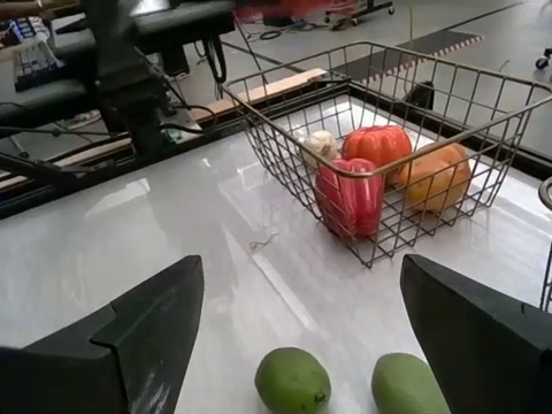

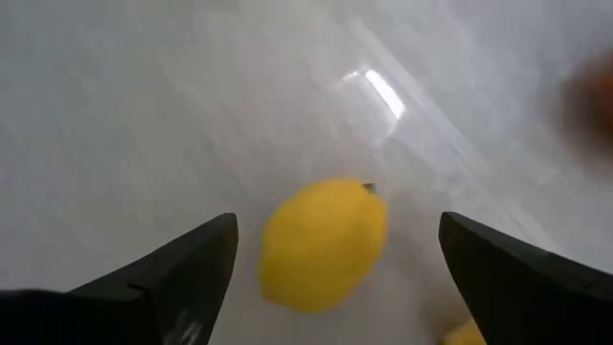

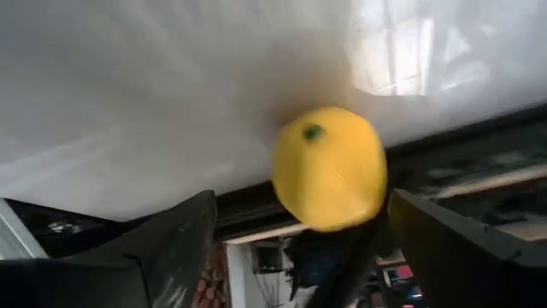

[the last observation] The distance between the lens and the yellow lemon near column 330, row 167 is 11 cm.
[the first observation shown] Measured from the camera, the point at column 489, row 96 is 263 cm away.
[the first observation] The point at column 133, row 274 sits 42 cm from the camera.
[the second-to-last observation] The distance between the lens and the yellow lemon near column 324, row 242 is 14 cm.
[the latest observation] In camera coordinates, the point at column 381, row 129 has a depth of 17 cm.
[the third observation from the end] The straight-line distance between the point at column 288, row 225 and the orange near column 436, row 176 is 17 cm.
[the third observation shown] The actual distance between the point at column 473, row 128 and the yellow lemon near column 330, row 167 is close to 13 cm.
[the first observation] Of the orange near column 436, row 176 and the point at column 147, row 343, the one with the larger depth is the orange near column 436, row 176.
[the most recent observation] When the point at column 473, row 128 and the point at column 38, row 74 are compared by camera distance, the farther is the point at column 473, row 128.
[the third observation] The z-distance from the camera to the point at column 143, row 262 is 6 cm.
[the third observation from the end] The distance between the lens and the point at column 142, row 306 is 7 cm.
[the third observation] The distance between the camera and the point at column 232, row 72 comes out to 11 cm.
